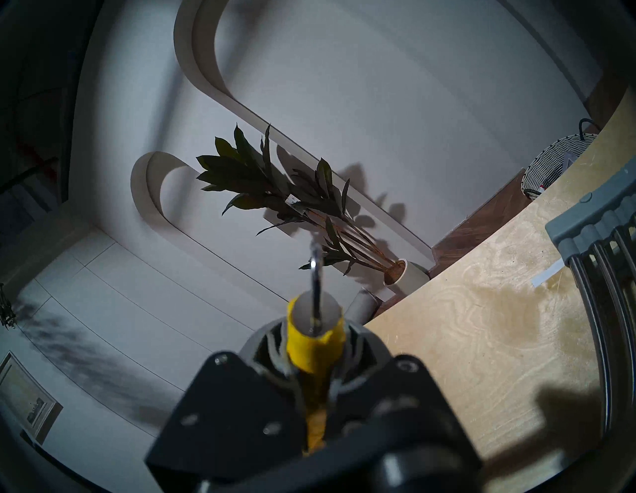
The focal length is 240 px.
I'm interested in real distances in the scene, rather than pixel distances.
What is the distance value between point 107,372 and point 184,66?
213.5 centimetres

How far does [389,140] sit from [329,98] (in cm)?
43.3

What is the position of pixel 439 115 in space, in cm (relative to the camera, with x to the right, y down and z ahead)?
(70.3, -73.8, 125.6)

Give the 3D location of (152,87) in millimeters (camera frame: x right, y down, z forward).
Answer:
(-1027, -1009, 1311)

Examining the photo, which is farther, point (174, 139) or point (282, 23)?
point (174, 139)

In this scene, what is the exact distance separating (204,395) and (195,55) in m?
1.94

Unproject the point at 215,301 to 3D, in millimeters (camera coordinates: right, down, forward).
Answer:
(-959, 524, 2278)

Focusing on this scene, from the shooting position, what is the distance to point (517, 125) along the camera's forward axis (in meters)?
1.02

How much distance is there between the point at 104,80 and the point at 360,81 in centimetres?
177.0

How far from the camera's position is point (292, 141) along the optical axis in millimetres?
1517

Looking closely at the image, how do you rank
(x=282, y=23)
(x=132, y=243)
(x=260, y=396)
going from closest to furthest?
(x=260, y=396) < (x=282, y=23) < (x=132, y=243)

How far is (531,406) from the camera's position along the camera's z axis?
0.14 m

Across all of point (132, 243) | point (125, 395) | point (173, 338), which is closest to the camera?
point (125, 395)

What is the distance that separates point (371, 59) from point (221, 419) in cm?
157.8

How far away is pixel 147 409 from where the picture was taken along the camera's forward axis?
1.49 m

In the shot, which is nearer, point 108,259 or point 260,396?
point 260,396

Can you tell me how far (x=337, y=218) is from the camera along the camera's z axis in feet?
4.98

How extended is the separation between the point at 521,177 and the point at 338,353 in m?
1.76

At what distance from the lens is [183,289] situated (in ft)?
7.36

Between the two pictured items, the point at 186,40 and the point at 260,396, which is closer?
the point at 260,396

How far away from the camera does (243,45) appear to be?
126.2 cm

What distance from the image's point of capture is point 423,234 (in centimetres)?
167.3

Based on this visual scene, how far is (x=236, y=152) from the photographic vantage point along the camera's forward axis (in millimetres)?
1205
